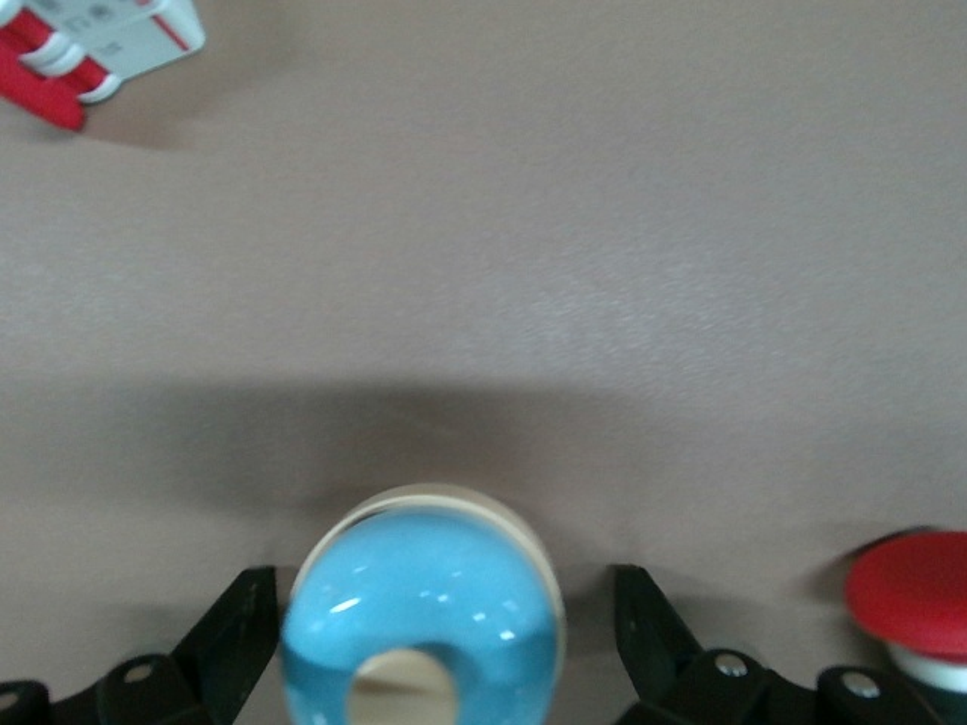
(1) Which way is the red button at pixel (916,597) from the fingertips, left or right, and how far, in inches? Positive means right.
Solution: 3.9
